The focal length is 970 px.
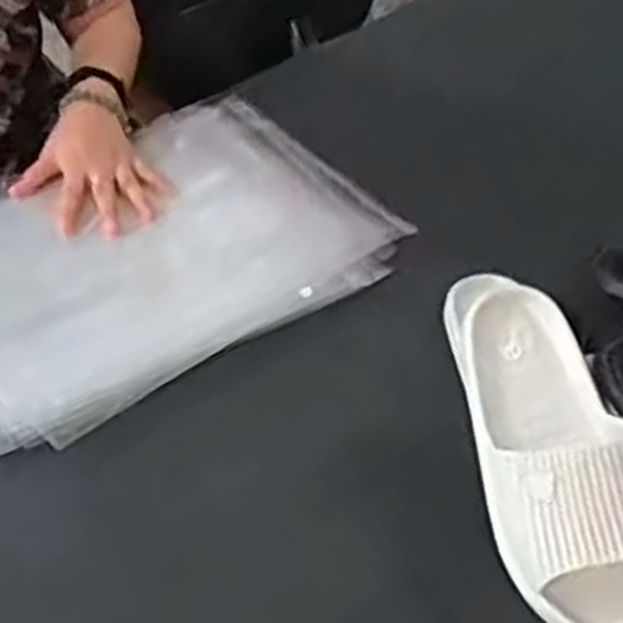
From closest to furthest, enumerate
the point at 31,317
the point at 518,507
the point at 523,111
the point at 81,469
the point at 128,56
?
the point at 518,507 < the point at 81,469 < the point at 31,317 < the point at 128,56 < the point at 523,111

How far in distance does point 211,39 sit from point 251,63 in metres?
0.08

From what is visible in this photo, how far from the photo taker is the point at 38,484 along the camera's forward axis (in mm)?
745

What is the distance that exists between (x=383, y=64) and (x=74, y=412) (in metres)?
1.10

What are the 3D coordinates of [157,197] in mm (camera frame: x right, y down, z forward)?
(-158, -117, 994)

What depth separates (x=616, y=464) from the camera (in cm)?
67.7

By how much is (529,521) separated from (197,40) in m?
1.01

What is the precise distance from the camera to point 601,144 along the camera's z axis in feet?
4.98

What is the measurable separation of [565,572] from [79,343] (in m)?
0.43

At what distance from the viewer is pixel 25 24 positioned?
1089mm

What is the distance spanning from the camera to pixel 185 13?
1422 millimetres

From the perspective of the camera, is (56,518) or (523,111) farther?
(523,111)

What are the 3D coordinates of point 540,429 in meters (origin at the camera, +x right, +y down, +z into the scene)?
(0.170, 0.087, 0.728)

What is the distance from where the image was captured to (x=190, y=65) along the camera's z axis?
4.817 feet

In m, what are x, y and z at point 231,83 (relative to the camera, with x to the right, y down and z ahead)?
(-0.127, -0.359, 1.513)

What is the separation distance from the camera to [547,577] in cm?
67.4

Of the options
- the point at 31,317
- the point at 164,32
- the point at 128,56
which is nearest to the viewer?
the point at 31,317

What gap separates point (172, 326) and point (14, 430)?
162 millimetres

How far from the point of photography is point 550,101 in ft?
5.15

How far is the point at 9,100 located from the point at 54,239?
0.27 metres

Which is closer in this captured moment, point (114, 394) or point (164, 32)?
point (114, 394)

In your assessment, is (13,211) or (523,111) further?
(523,111)

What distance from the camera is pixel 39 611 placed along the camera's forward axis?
0.71m
